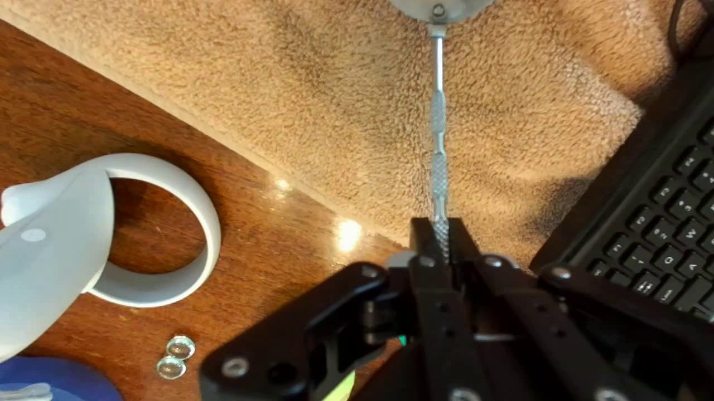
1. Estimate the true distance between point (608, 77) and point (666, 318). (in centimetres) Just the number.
17.4
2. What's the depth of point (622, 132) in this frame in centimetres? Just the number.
23.1
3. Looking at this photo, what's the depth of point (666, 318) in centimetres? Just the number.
10.0
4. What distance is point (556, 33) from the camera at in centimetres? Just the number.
21.8
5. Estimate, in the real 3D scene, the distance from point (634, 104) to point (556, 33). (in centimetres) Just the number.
6.4
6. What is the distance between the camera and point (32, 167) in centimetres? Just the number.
23.4
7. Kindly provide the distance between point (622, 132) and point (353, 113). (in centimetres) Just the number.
15.2
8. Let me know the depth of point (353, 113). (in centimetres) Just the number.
23.2
